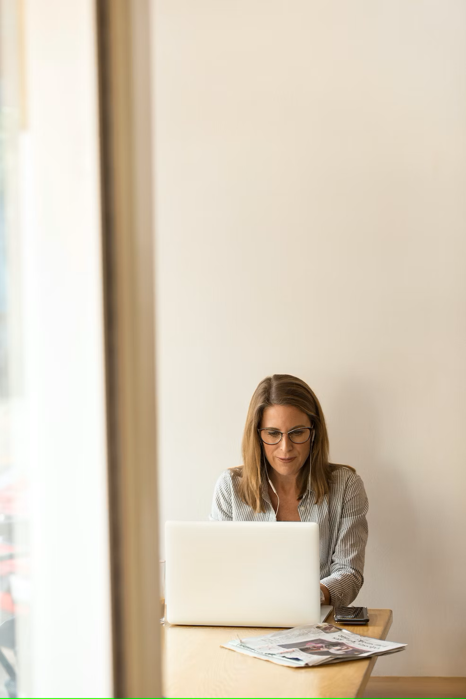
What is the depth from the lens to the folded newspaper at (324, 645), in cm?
356.1
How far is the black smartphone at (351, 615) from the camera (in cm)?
377.5
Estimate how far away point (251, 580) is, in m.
3.700
